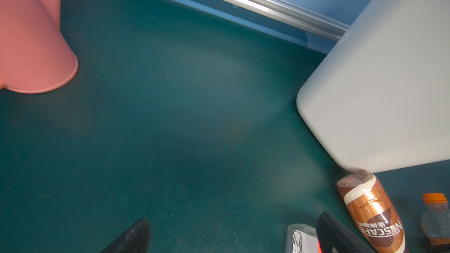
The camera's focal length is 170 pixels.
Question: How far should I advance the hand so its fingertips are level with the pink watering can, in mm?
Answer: 153 millimetres

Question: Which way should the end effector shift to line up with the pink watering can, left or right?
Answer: left

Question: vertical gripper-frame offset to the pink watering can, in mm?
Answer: up by 59 millimetres

